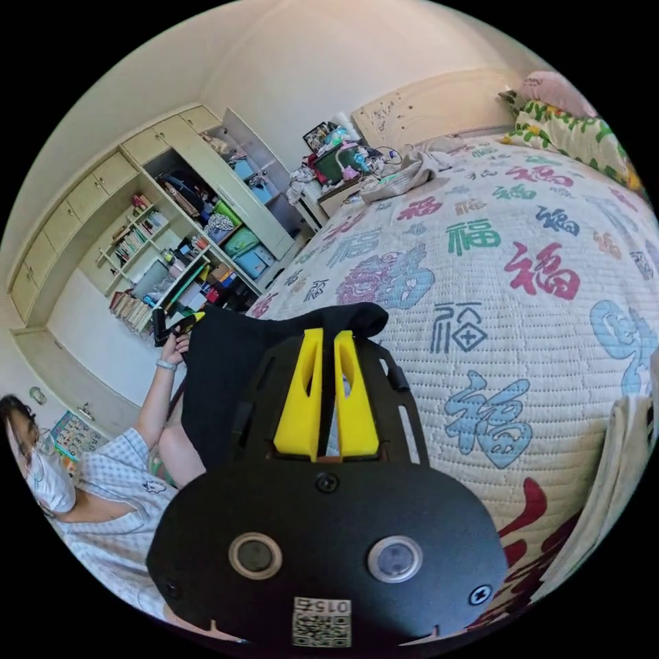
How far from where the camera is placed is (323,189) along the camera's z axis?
1608mm

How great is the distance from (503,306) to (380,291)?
0.18 meters

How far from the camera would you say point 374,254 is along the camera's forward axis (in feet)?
1.30

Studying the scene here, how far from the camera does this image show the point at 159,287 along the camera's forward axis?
1.53 m

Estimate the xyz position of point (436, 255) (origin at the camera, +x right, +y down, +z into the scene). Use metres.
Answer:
(0.173, -0.130, 0.275)

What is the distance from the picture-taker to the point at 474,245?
0.23 metres

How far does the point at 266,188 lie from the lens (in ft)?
6.92

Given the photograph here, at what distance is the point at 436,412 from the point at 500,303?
145 mm

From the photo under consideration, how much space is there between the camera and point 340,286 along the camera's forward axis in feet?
1.27

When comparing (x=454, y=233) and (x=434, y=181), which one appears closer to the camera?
(x=454, y=233)

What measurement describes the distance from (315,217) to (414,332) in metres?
2.01

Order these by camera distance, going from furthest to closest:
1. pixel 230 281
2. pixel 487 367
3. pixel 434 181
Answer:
pixel 230 281
pixel 434 181
pixel 487 367

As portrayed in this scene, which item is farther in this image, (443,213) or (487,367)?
(443,213)

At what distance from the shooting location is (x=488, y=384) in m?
0.14

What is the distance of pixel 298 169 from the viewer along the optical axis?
1480 mm

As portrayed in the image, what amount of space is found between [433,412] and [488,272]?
7.65 inches

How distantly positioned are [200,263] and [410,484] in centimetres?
246.1

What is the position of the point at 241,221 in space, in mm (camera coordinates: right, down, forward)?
(-1047, -1331, 1902)

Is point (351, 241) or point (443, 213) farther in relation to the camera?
point (351, 241)

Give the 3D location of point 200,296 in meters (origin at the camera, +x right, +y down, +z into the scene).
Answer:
(-1.559, -0.466, 1.980)

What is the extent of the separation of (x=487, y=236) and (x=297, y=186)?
6.319 ft

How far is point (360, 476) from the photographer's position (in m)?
0.05

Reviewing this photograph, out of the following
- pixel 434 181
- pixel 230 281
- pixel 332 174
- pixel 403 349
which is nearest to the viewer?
pixel 403 349
